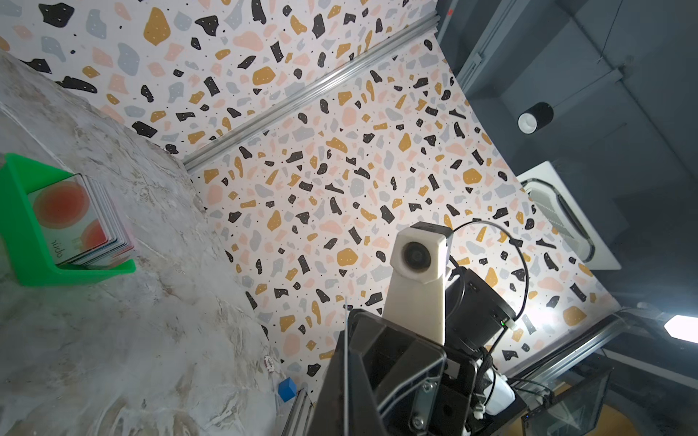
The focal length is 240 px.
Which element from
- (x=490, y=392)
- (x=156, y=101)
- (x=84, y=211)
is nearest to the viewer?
(x=84, y=211)

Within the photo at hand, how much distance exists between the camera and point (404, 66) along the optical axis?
85.1cm

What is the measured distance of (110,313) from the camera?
0.30m

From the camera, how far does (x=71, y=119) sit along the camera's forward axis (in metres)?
0.40

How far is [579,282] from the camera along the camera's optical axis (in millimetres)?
771

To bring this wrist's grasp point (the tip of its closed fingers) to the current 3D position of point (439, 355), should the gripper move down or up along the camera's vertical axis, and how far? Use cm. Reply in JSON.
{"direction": "down", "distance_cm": 2.7}

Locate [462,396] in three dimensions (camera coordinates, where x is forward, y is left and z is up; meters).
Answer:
(0.169, -0.082, -0.108)

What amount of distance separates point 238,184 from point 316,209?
259 millimetres

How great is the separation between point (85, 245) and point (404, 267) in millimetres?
348

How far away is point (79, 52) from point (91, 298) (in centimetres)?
41.2

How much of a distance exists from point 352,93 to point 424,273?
0.80 m

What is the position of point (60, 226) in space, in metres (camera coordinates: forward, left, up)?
(0.276, 0.320, 0.004)

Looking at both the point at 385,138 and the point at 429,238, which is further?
the point at 385,138

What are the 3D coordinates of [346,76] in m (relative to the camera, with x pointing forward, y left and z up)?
(0.814, -0.006, 0.475)

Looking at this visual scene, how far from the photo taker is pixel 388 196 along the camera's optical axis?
812 mm

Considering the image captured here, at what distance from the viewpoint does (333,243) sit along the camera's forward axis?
782mm

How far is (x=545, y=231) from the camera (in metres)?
0.81

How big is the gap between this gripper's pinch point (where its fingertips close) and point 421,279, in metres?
0.11

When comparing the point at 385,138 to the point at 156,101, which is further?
the point at 385,138

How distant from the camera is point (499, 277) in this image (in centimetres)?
78.1

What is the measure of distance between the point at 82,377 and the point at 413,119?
91.9 centimetres

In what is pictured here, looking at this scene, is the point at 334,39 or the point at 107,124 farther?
the point at 334,39

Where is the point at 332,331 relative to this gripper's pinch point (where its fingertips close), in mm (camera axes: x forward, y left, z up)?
(652, 37, -241)

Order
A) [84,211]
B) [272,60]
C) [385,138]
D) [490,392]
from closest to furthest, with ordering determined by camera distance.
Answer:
[84,211], [490,392], [272,60], [385,138]

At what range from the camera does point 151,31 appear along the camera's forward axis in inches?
17.68

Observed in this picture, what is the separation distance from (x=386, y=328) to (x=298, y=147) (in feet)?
2.38

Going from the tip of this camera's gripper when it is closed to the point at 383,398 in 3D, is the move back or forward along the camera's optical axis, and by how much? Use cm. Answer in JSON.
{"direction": "forward", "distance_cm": 3.3}
